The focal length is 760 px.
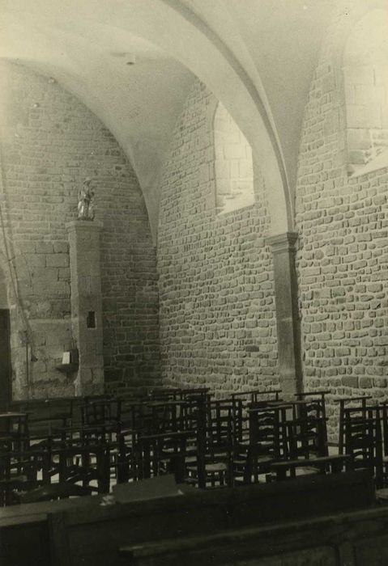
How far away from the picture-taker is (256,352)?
11.3 meters

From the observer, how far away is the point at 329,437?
31.8 feet

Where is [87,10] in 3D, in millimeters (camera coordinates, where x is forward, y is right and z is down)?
(10367, -1460, -3723)

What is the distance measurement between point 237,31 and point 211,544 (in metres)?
8.03

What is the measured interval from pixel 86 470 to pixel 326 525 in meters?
2.17

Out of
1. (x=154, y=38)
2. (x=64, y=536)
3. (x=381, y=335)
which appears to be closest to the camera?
(x=64, y=536)

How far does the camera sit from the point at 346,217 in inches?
371

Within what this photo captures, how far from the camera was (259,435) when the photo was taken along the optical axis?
5875 millimetres

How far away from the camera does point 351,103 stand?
952 centimetres

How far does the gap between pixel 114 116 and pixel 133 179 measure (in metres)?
1.32

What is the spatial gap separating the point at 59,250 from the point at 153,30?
15.1 ft

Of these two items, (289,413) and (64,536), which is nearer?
(64,536)

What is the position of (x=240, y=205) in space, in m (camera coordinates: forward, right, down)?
(11.80, 0.72, -1.20)

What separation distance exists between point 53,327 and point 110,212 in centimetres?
244

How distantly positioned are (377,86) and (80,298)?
616cm

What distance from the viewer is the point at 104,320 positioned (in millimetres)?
13727

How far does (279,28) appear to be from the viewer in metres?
9.48

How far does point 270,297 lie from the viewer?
11.0m

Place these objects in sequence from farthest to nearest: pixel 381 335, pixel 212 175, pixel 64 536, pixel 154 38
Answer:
pixel 212 175
pixel 154 38
pixel 381 335
pixel 64 536

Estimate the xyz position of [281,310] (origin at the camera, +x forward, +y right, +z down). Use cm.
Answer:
(1050, 121, 39)

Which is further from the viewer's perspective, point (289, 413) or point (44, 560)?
point (289, 413)

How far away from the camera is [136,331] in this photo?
46.1ft
